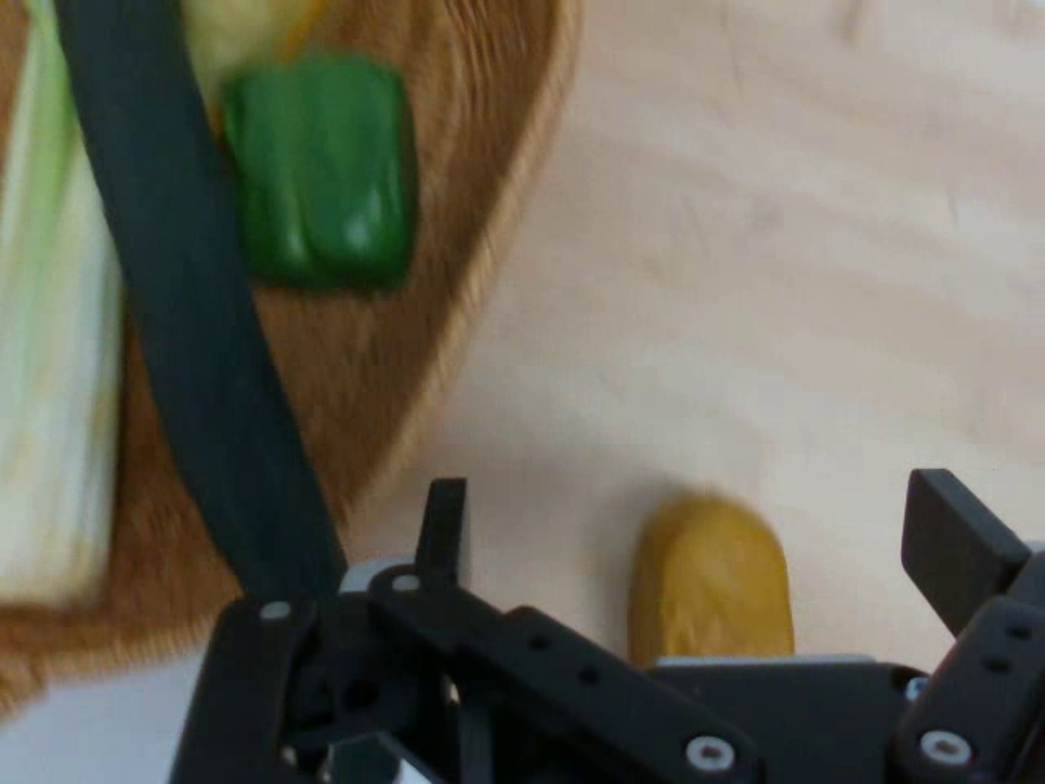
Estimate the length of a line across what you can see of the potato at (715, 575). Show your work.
Actual size ≈ 5.9 cm
Edges: (630, 582), (786, 570)
Size in the image = √((786 - 630)² + (582 - 570)²) = 156 px
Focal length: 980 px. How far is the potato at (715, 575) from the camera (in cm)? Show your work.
Depth = focal length × actual size / size in the image = 980 × 5.9 / 156 = 37.1 cm
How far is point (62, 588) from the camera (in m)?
0.335
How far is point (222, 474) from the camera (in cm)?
28.8
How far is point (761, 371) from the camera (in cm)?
41.1
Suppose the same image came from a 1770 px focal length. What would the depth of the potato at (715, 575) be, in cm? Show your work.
Depth = focal length × actual size / size in the image = 1770 × 5.9 / 156 = 66.9 cm
